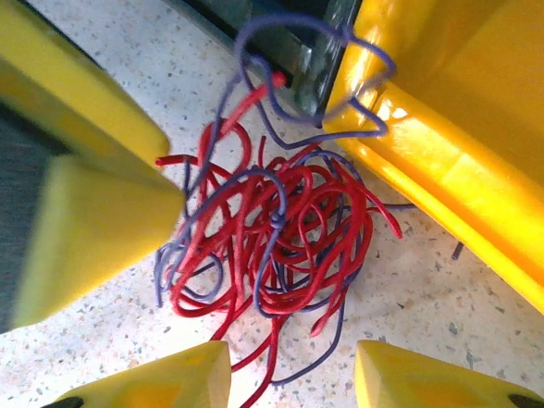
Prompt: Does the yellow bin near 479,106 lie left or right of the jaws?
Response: Right, that's it.

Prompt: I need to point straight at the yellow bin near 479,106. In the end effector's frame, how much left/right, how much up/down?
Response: Go 0.072 meters to the right and 0.052 meters up.

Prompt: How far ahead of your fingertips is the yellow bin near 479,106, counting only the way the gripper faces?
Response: The yellow bin near 479,106: 0.075 meters.

